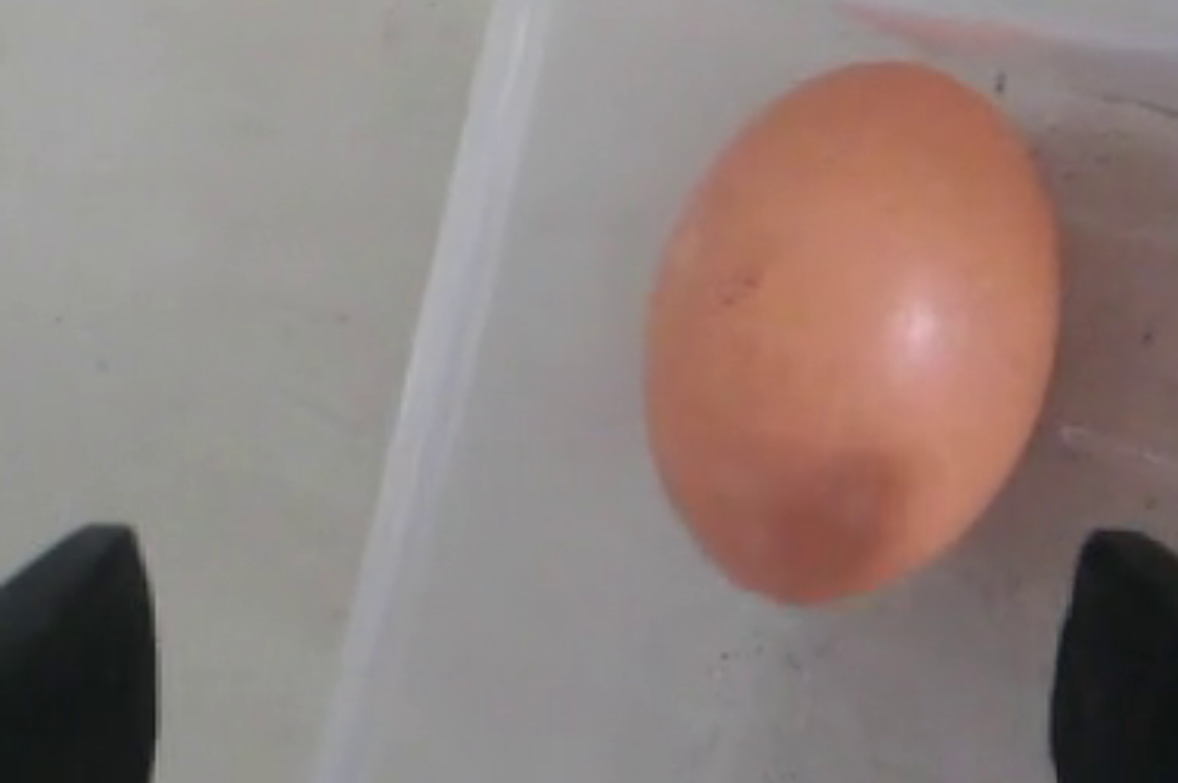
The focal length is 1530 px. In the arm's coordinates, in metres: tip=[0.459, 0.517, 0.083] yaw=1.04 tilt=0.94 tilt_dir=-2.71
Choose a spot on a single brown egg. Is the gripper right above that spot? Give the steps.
Single brown egg: at (853, 327)
Spot straight below the gripper: (918, 604)
Error right in the picture ~ 0.001 m
Error up in the picture ~ 0.025 m
Picture right, in the arm's axes = (cos(yaw), sin(yaw)) = (cos(1.04), sin(1.04)) = (0.506, 0.862)
Picture up, in the arm's axes = (-sin(yaw), cos(yaw)) = (-0.862, 0.506)
Move = error right * picture right + error up * picture up = 0.001 * (0.506, 0.862) + 0.025 * (-0.862, 0.506) = (-0.021, 0.014) m
New position = tip + move = (0.459, 0.517) + (-0.021, 0.014) = (0.438, 0.531) m
Length of the move = sqrt((-0.021)**2 + 0.014**2) = 0.025 m
Lined up (within 0.02 m)? 0.025 >= 0.02, so no
